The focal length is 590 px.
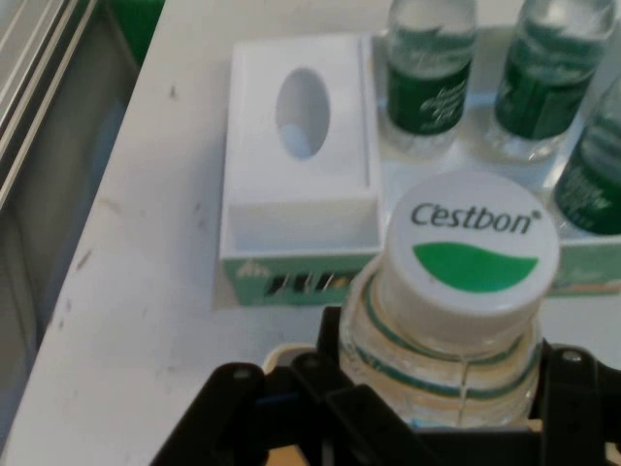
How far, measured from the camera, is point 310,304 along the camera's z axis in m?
0.43

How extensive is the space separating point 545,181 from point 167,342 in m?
0.32

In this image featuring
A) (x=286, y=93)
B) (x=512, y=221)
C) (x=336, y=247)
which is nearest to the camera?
(x=512, y=221)

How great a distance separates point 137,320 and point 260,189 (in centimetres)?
14.5

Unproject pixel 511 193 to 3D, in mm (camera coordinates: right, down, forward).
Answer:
(42, -8, 123)

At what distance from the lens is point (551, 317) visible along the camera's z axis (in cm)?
41.6

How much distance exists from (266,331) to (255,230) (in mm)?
77

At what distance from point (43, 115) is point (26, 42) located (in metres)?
0.07

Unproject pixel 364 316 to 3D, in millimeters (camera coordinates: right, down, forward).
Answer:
(13, 20, 141)

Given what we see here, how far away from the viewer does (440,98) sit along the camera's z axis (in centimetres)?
42.0

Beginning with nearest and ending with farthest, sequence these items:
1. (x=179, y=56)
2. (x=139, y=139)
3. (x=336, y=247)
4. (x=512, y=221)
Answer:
(x=512, y=221) < (x=336, y=247) < (x=139, y=139) < (x=179, y=56)

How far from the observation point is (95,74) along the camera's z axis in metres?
0.76

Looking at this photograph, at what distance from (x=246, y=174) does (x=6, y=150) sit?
0.990 ft

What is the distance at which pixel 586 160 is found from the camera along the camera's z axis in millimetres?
363

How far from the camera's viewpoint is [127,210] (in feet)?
1.64

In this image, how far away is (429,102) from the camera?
42.2 centimetres

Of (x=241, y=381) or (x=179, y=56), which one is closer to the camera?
(x=241, y=381)

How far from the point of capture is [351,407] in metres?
0.11

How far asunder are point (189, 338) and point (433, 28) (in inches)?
10.77

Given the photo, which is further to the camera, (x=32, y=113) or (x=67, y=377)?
(x=32, y=113)

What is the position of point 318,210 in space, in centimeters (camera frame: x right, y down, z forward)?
(0.5, -1.5, 39.7)

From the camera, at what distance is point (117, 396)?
16.51 inches

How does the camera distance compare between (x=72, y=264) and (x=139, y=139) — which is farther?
(x=139, y=139)
